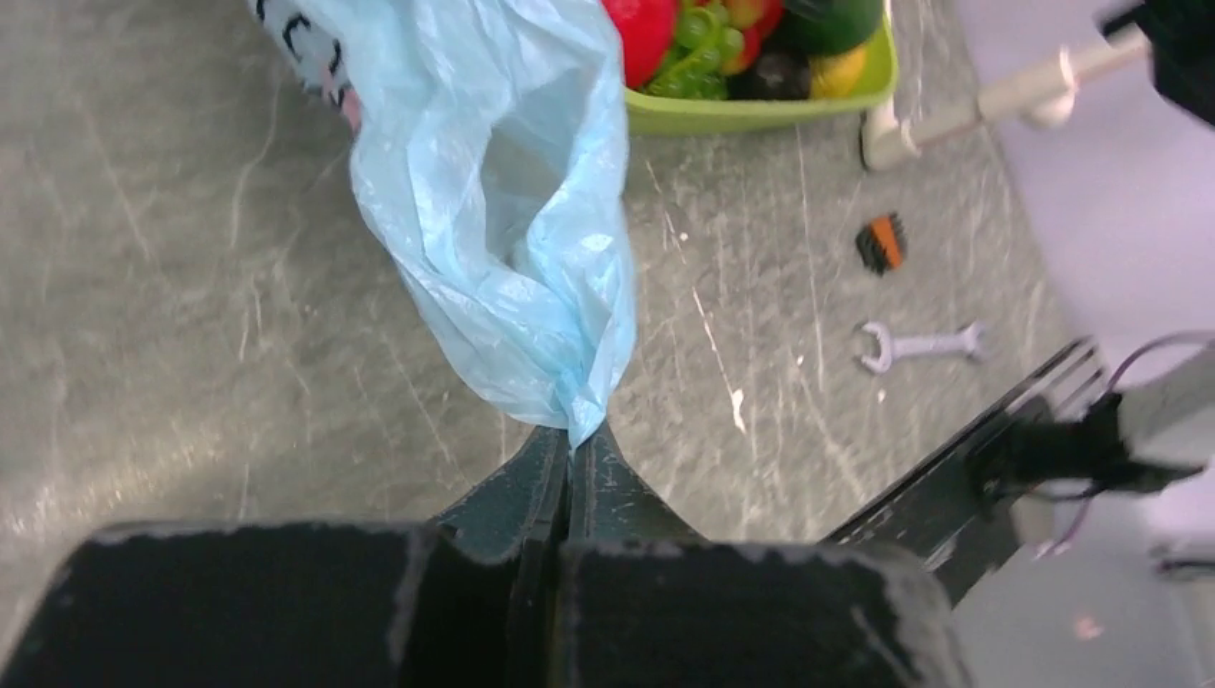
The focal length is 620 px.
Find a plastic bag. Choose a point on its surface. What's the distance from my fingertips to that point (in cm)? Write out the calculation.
Where the fingertips would meet: at (580, 420), depth ≈ 14.9 cm
Plastic bag: at (474, 86), depth ≈ 13.4 cm
Ahead = object depth − fingertip depth = 13.4 − 14.9 = -1.5 cm
Right of the fingertips ≈ -2.2 cm
Down from the fingertips ≈ -7.4 cm
Distance = √(ahead² + right² + down²) = √((-1.5)² + (-2.2)² + (-7.4)²) = 7.9 cm
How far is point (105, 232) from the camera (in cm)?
27.3
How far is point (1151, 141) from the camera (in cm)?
71.5
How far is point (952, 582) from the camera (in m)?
0.548
